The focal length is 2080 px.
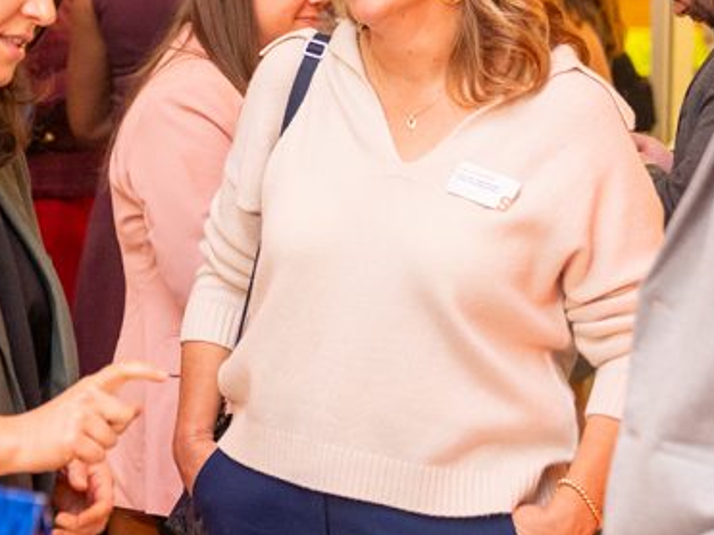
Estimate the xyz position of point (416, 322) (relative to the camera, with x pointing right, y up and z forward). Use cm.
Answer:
(7, -7, 257)

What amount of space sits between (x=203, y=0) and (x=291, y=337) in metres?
1.14

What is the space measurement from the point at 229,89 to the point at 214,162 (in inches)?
5.5

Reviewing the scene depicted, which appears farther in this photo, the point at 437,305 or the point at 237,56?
the point at 237,56

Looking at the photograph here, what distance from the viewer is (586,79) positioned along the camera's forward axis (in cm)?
270

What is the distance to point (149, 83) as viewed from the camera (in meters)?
3.56

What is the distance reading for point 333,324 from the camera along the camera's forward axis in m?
2.61

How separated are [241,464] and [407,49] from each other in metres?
0.58

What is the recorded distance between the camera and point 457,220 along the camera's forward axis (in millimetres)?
2555

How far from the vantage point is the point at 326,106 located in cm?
273

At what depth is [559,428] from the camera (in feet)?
8.63

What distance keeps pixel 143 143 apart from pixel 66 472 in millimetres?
1206

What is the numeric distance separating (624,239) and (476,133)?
0.22 m

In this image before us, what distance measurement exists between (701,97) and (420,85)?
21.4 inches

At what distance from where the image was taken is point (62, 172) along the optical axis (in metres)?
4.86

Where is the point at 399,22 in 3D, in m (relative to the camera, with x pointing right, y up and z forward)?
(0.06, 0.32, 2.70)

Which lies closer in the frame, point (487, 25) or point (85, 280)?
point (487, 25)

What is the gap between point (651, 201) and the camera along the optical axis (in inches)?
105

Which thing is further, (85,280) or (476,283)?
(85,280)

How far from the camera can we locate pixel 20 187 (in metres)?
2.55

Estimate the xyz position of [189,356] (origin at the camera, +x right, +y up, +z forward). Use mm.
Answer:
(-235, -126, 2920)
